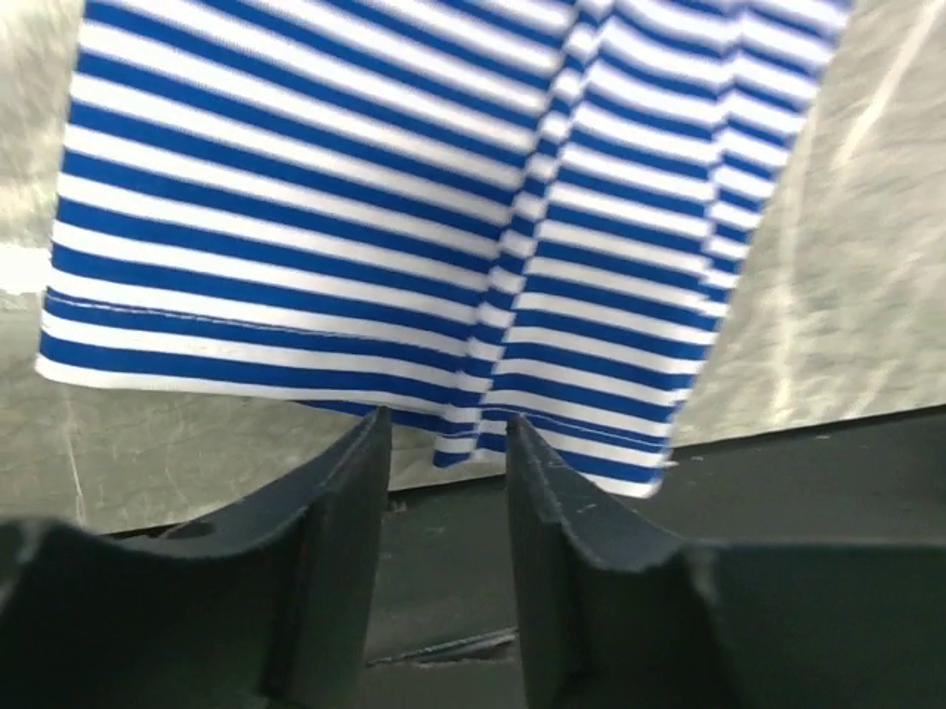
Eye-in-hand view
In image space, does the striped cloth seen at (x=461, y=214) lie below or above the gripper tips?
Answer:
above
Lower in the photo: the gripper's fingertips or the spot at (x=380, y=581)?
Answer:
the spot at (x=380, y=581)
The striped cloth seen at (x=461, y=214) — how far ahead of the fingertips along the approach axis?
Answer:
4.9 cm
